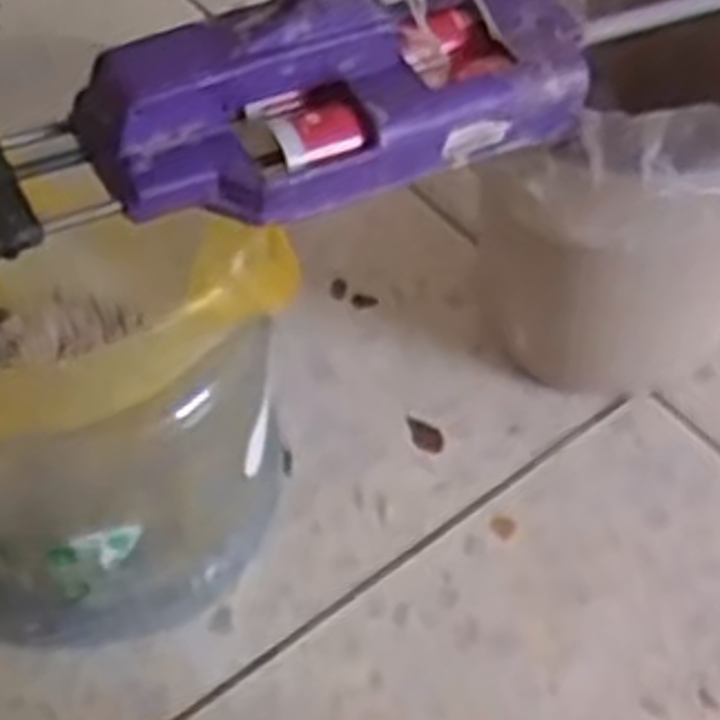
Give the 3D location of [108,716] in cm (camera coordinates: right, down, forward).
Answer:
(-15.1, 21.4, 84.5)

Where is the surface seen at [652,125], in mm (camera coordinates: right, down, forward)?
(164, -132, 784)

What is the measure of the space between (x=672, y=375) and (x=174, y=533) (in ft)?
1.284

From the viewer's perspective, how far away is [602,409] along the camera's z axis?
3.287 feet

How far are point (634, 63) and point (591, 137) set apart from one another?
18.7 cm

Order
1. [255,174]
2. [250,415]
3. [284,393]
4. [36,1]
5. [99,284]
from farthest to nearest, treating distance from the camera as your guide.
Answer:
[36,1] > [284,393] > [99,284] > [250,415] > [255,174]

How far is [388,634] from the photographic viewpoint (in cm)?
88.1

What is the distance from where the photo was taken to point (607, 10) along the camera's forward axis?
36.82 inches

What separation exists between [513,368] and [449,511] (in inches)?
5.12

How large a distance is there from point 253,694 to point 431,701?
4.26 inches

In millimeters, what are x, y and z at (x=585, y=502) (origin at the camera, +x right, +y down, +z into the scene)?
(152, 96, 948)

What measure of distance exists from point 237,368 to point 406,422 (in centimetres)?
22.5

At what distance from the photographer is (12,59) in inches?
49.55

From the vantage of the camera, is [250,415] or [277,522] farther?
[277,522]

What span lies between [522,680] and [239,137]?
0.389 meters

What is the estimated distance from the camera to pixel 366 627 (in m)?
0.881

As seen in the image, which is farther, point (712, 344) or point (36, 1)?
point (36, 1)

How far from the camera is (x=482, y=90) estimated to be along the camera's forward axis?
2.390 feet

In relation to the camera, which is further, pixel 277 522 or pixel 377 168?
pixel 277 522

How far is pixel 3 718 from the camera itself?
2.793 feet

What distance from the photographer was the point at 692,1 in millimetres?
883

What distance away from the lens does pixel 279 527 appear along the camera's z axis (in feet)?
3.077

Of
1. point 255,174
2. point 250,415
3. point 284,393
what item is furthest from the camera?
point 284,393
